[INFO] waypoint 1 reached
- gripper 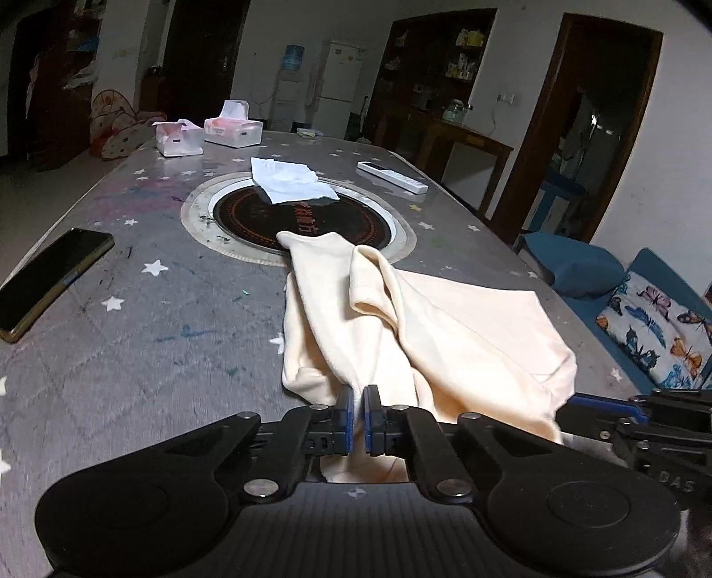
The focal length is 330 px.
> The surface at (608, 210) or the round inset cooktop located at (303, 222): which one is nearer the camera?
The round inset cooktop located at (303, 222)
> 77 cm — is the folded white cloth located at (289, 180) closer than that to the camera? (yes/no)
Yes
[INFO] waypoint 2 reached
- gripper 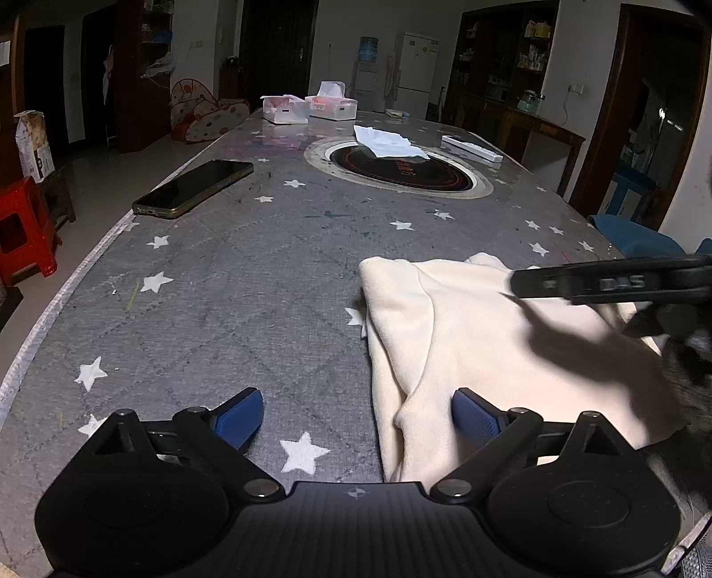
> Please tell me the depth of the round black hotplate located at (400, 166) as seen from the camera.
50 cm
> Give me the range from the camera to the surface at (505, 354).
17 cm
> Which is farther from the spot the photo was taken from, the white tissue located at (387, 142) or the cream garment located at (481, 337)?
The white tissue
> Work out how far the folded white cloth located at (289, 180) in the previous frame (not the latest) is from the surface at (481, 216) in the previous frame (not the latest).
239 cm
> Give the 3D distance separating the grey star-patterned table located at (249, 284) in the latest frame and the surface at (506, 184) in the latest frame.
51 cm
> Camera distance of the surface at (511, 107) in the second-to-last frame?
203 cm
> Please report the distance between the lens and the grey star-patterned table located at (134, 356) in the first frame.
19 cm
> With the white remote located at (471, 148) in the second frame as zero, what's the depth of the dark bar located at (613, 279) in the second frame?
-54 cm
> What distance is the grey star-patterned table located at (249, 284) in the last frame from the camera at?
23 cm
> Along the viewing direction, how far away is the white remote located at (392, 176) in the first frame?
63 cm
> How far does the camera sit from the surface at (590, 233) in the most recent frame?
43 cm
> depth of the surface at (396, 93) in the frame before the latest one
365 cm
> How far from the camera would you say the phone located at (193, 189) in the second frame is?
32 cm
